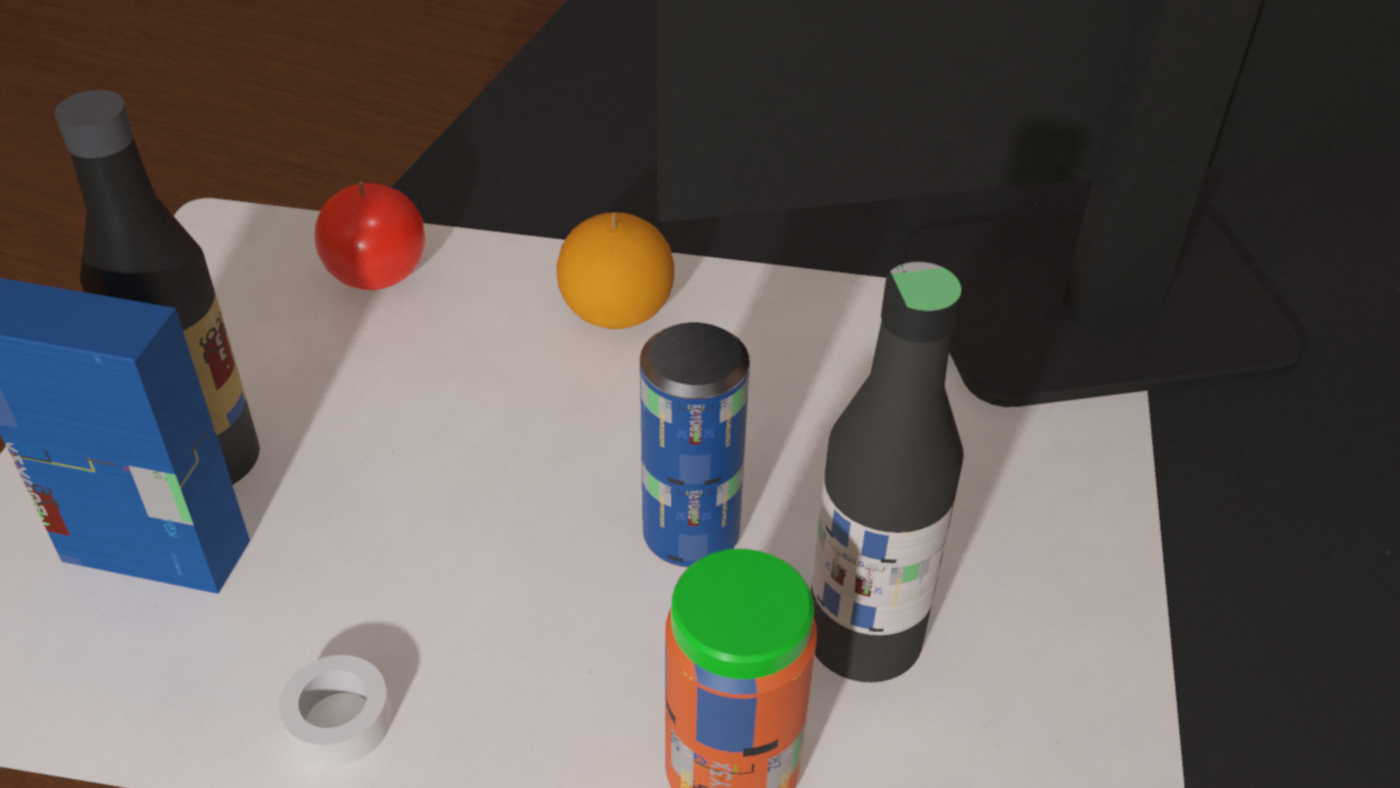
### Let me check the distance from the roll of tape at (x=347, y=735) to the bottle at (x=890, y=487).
In the real scene, the roll of tape at (x=347, y=735) and the bottle at (x=890, y=487) are separated by 27.6 centimeters, point to point.

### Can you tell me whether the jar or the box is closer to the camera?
When the jar and the box are compared by distance to the camera, the closer is the jar.

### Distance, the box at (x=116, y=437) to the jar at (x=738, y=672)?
The jar at (x=738, y=672) lies at a distance from the box at (x=116, y=437) of about 31.7 centimeters.

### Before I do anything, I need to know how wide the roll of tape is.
The estimated width of the roll of tape is 4.9 centimeters.

